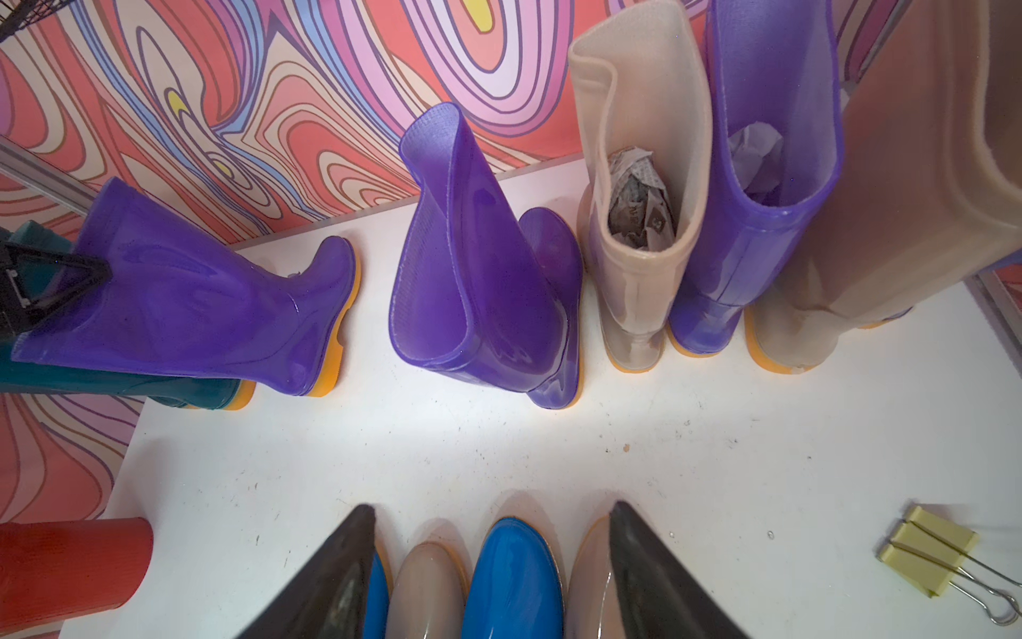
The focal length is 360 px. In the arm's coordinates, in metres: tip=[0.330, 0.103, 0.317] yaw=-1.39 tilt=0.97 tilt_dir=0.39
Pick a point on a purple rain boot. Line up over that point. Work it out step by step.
Purple rain boot: at (487, 283)
Going straight down, the gripper lands at: (585, 520)
Gap right in the picture ≈ -0.021 m
Gap up in the picture ≈ 0.106 m
Picture right, in the arm's axes = (cos(yaw), sin(yaw)) = (cos(-1.39), sin(-1.39)) = (0.180, -0.984)
Picture up, in the arm's axes = (-sin(yaw), cos(yaw)) = (0.984, 0.180)
Move = gap right × picture right + gap up × picture up = -0.021 × (0.180, -0.984) + 0.106 × (0.984, 0.180) = (0.101, 0.040) m
Target = tip + move = (0.330, 0.103) + (0.101, 0.040) = (0.431, 0.143) m
Length of the move = √(0.101² + 0.040²) = 0.109 m
Lined up before the move (within 0.02 m)? 0.109 ≥ 0.02, so no
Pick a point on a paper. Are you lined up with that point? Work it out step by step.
Paper: at (640, 222)
Going straight down, the gripper lands at: (585, 520)
Gap right in the picture ≈ 0.072 m
Gap up in the picture ≈ 0.175 m
Picture right, in the arm's axes = (cos(yaw), sin(yaw)) = (cos(-1.39), sin(-1.39)) = (0.180, -0.984)
Picture up, in the arm's axes = (-sin(yaw), cos(yaw)) = (0.984, 0.180)
Move = gap right × picture right + gap up × picture up = 0.072 × (0.180, -0.984) + 0.175 × (0.984, 0.180) = (0.185, -0.039) m
Target = tip + move = (0.330, 0.103) + (0.185, -0.039) = (0.515, 0.064) m
Length of the move = √(0.185² + (-0.039)²) = 0.189 m
Lined up (within 0.02 m)? 0.189 ≥ 0.02, so no
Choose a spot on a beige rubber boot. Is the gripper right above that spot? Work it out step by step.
Beige rubber boot: at (633, 60)
Going straight down, the gripper lands at: (585, 520)
Gap right in the picture ≈ 0.074 m
Gap up in the picture ≈ 0.231 m
Picture right, in the arm's axes = (cos(yaw), sin(yaw)) = (cos(-1.39), sin(-1.39)) = (0.180, -0.984)
Picture up, in the arm's axes = (-sin(yaw), cos(yaw)) = (0.984, 0.180)
Move = gap right × picture right + gap up × picture up = 0.074 × (0.180, -0.984) + 0.231 × (0.984, 0.180) = (0.241, -0.031) m
Target = tip + move = (0.330, 0.103) + (0.241, -0.031) = (0.571, 0.072) m
Length of the move = √(0.241² + (-0.031)²) = 0.243 m
Lined up (within 0.02 m)? 0.243 ≥ 0.02, so no
